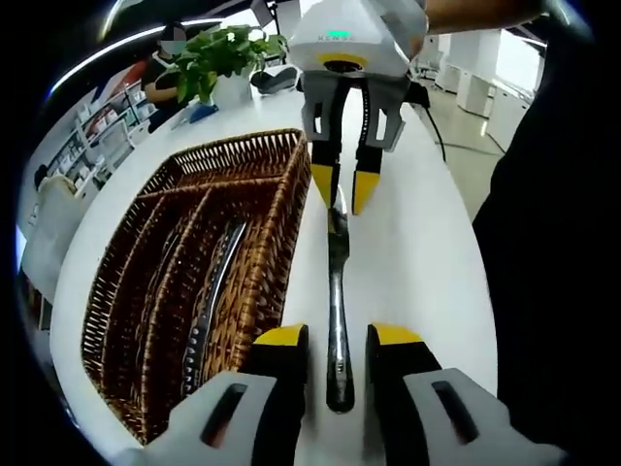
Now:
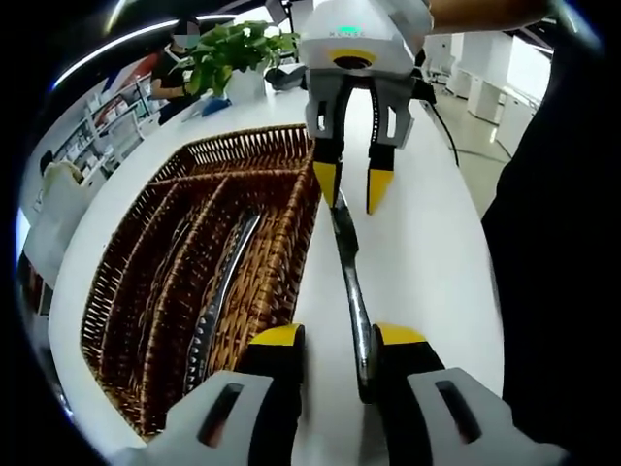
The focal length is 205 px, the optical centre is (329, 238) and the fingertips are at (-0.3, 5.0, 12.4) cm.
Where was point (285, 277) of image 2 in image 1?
[269, 287]
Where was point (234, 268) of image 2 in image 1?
[222, 279]
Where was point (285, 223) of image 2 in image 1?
[266, 234]
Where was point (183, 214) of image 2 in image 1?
[172, 225]
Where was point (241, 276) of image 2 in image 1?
[228, 286]
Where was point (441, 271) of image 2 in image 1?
[431, 273]
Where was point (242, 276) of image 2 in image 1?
[229, 286]
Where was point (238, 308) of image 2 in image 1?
[227, 318]
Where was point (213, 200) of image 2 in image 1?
[198, 212]
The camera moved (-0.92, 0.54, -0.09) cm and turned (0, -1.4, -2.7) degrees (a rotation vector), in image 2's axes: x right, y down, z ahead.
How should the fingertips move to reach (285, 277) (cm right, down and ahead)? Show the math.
In image 1: (269, 287)
Lens distortion: too large to triangulate
Estimated depth ≈ 13.4 cm
Right of the camera = (x - centre x) × depth / focal length = (285 - 329) × 13.4 / 205 = -2.9 cm
Down from the camera = (y - centre y) × depth / focal length = (277 - 238) × 13.4 / 205 = 2.5 cm
Offset = (right, down, depth) - fingertips = (-2.9, 2.5, 13.4) - (-0.3, 5.0, 12.4) = (-2.6, -2.5, 1.0) cm
Would closing now pinch that exact spot? no
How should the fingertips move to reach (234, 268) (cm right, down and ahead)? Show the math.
In image 1: (222, 279)
Lens distortion: too large to triangulate
Estimated depth ≈ 16.6 cm
Right of the camera ≈ -8.4 cm
Down from the camera ≈ 2.6 cm
Offset = (right, down, depth) - fingertips = (-8.4, 2.6, 16.6) - (-0.3, 5.0, 12.4) = (-8.1, -2.4, 4.2) cm
Would closing now pinch that exact spot? no
